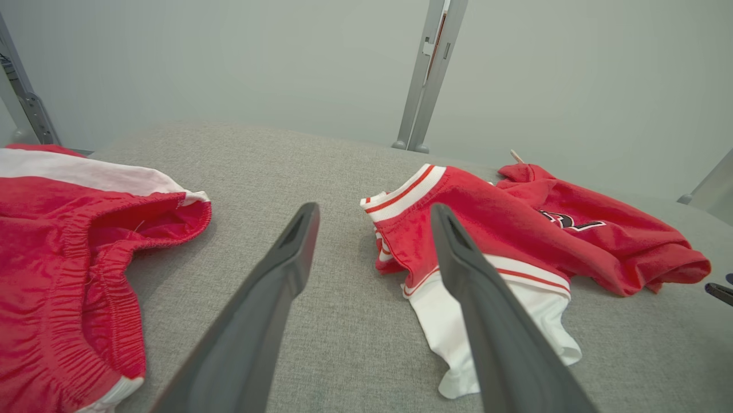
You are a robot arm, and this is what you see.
In camera coordinates, pixel column 657, row 195 has a depth of 86 cm.
Straight-line distance, pixel column 149, row 93 to pixel column 449, row 34: 76 cm.
The range from the camera to pixel column 149, row 93 is 71 cm.
Comparing pixel column 634, row 329 and pixel column 449, row 34, the more distant object is pixel column 449, row 34.
In camera coordinates, pixel column 346, row 62 has a depth of 66 cm.
The camera sees pixel column 421, row 231 at a depth of 22 cm.
The z-distance from the camera to pixel column 334, row 172 is 35 cm.
